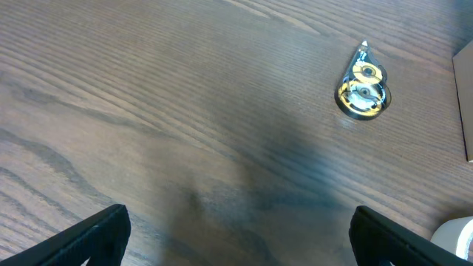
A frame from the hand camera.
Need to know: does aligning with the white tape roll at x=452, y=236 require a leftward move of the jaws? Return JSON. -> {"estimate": false}
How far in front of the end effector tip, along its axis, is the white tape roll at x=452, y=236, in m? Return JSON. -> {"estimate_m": 0.040}
